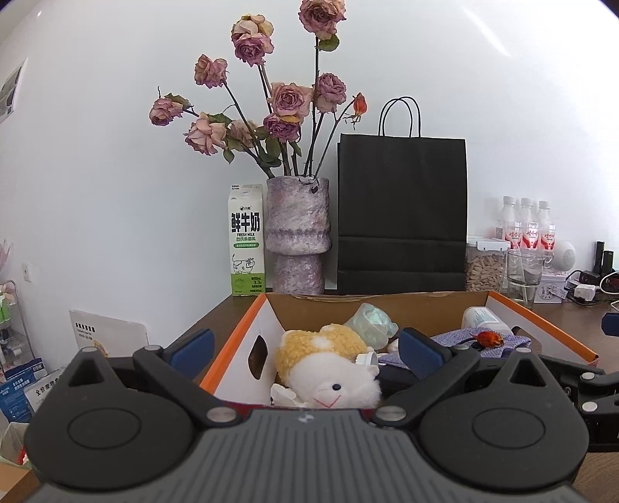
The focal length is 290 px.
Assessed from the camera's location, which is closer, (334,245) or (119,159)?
(334,245)

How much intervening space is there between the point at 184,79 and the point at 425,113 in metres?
0.628

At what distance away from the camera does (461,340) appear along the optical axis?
0.813ft

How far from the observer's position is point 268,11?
559 mm

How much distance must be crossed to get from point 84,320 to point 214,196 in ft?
2.364

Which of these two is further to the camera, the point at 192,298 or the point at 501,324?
the point at 192,298

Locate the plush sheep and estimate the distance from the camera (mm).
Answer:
(329,368), 231 mm

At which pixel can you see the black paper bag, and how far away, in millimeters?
(402,209), 519 millimeters

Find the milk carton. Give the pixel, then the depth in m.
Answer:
(247, 240), 0.580 m

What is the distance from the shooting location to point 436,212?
0.505 meters

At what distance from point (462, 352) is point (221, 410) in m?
0.081

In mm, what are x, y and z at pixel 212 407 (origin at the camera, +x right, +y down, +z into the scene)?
(-23, 36, 62)

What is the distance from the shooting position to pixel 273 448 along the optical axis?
0.159 ft

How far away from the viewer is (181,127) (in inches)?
25.66

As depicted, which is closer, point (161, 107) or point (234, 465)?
point (234, 465)

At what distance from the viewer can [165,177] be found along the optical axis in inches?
26.85

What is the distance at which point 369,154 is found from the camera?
0.519m

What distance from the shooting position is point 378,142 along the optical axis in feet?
1.691

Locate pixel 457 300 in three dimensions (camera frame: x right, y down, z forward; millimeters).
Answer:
(210, 57, 363)

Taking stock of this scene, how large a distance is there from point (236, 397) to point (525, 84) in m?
0.915
